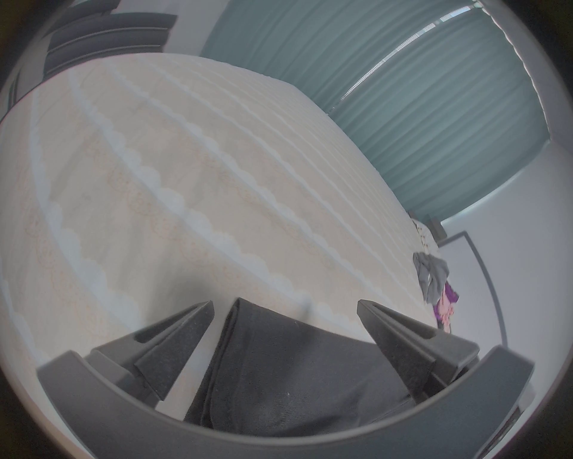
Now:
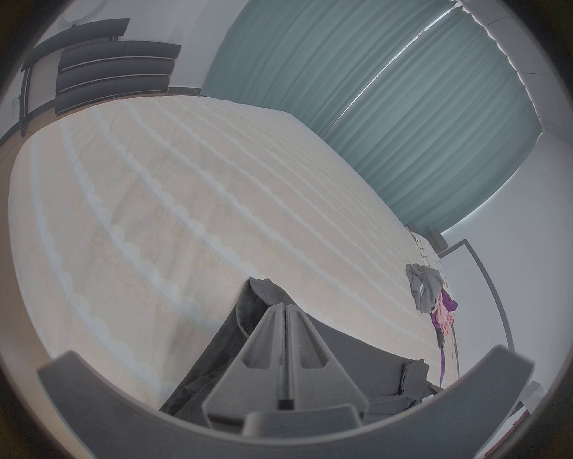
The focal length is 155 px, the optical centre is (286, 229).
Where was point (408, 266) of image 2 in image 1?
[416, 255]
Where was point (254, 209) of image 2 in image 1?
[260, 176]
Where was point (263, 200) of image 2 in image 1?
[271, 166]
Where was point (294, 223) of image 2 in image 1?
[310, 200]
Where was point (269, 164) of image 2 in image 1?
[276, 127]
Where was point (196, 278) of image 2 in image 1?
[168, 287]
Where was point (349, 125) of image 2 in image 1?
[356, 102]
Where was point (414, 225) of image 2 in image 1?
[415, 212]
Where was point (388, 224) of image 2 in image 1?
[394, 209]
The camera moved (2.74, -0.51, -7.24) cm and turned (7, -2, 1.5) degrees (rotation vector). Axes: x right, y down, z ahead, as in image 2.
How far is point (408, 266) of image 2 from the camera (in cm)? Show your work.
Match in image 1: (416, 255)
Lens distortion: too large to triangulate
Depth ≈ 56.5 cm
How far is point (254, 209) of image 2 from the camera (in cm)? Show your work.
Match in image 1: (260, 176)
Lens distortion: small
Without the rotation = (260, 176) rotated by (-7, 2, -1.5) degrees = (265, 197)
Disparity in y = 197 - 209 = -12 px
Pixels from centre = 197 - 229 = -32 px
Depth = (focal length × move down - pixels from centre × move ahead) / disparity = (155 × (-0.51) - (-32) × (-7.24)) / (-12) = (-79.05 - 231.68) / (-12) = -310.73 / (-12) = 25.9 cm
